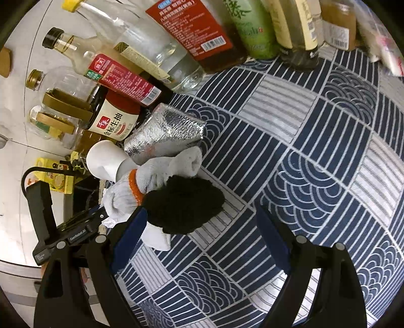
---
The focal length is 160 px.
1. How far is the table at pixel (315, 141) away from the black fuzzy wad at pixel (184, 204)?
Just about 137 mm.
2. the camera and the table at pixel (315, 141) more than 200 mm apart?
No.
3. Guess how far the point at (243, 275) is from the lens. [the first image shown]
Its depth is about 128 mm.
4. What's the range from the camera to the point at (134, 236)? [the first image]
Depth: 90 mm.
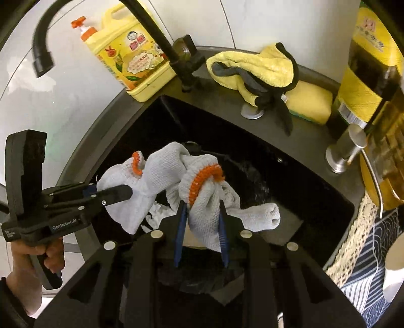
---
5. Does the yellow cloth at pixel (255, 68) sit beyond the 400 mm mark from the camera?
No.
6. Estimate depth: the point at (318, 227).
Its depth is about 210 mm.
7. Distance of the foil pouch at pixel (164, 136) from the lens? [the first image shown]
Around 166 mm.
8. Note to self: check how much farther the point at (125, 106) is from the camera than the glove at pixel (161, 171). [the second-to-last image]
Something like 97 mm.
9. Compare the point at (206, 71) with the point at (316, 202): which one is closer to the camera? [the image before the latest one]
The point at (316, 202) is closer to the camera.
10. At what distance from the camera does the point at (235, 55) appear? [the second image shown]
Depth: 197 mm.
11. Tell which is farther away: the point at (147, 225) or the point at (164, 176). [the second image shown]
Farther: the point at (147, 225)
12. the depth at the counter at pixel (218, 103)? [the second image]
Around 239 mm.
